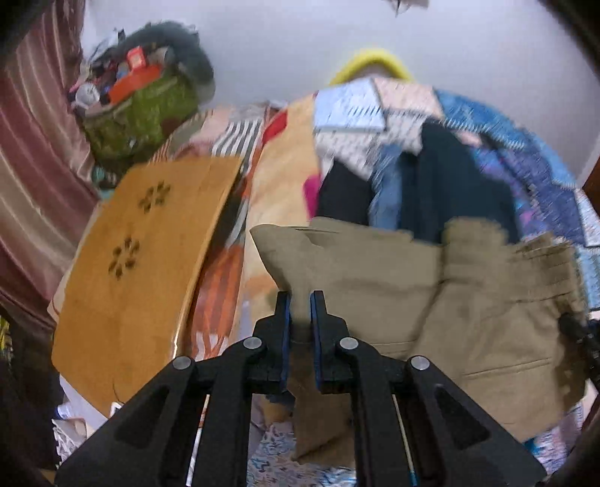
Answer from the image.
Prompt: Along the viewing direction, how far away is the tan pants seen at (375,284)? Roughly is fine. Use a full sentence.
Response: The depth of the tan pants seen at (375,284) is 126 mm.

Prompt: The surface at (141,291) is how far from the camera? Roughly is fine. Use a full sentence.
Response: The surface at (141,291) lies at roughly 262 mm from the camera.

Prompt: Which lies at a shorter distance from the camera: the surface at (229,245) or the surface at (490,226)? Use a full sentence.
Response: Weighing the surface at (229,245) against the surface at (490,226) for camera distance, the nearer is the surface at (490,226).

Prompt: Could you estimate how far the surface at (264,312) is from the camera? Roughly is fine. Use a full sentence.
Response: From the lens, the surface at (264,312) is about 227 mm away.

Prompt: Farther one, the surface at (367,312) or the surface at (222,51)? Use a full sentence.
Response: In this photo, of the surface at (367,312) and the surface at (222,51), the more distant one is the surface at (222,51).

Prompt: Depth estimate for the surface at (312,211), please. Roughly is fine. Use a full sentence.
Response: Relative to the camera, the surface at (312,211) sits at a depth of 269 mm.

